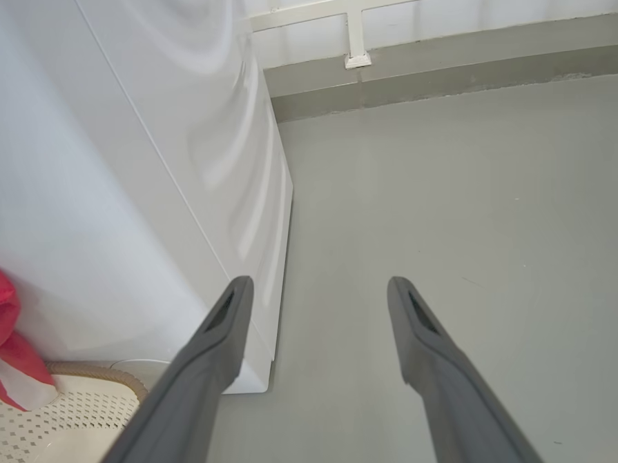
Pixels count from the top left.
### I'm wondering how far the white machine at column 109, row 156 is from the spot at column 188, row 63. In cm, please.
13.9

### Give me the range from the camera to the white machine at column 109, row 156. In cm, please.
17.8

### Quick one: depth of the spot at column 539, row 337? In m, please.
0.401

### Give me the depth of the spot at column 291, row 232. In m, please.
0.613

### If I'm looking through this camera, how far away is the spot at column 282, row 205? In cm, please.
57.1

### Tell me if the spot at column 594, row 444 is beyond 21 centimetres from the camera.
Yes.

